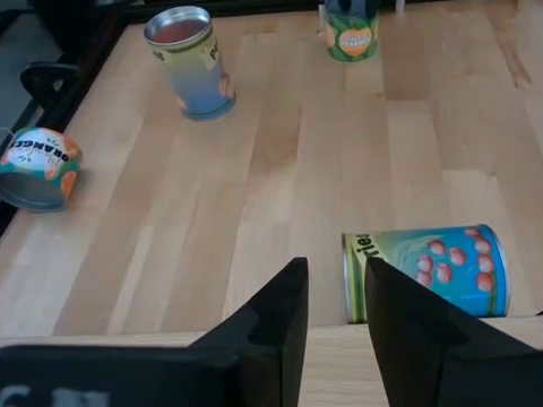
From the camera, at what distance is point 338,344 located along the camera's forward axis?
22.1 centimetres

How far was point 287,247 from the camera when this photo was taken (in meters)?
0.32

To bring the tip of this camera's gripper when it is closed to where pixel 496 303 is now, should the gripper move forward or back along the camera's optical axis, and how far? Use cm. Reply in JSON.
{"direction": "forward", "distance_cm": 10.2}

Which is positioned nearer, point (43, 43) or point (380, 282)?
point (380, 282)

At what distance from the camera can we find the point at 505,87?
38.0 cm

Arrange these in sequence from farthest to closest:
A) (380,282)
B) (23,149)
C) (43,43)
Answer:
1. (43,43)
2. (23,149)
3. (380,282)

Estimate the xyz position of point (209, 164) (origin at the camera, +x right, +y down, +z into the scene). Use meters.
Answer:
(-0.063, -0.041, 0.389)

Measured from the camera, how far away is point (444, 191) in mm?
320

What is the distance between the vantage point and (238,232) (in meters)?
0.34

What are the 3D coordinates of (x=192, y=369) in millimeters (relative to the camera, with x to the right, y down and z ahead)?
(-8, 16, 36)

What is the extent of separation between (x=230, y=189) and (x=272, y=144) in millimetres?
69

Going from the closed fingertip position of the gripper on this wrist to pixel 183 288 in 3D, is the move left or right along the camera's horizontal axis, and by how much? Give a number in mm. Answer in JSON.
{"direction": "left", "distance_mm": 92}

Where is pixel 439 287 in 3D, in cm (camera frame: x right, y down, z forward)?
(10.2, 5.1, 21.5)

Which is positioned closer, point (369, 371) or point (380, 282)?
point (380, 282)

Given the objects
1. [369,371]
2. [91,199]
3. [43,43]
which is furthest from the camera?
[43,43]

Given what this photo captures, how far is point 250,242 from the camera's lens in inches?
12.87

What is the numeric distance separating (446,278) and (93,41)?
1.817 ft

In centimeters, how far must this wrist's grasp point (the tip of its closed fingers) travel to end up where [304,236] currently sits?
21.2

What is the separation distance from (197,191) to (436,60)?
0.32 m

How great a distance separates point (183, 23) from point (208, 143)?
123 mm

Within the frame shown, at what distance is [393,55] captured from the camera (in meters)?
0.44

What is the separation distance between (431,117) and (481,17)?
0.20m

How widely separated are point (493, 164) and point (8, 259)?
0.47m

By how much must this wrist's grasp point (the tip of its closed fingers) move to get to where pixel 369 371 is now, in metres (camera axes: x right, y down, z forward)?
(0.039, 0.079, 0.101)

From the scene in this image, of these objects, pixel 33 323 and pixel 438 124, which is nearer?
pixel 33 323

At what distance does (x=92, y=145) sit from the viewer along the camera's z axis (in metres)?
0.44

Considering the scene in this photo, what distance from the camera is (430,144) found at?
35.4 centimetres
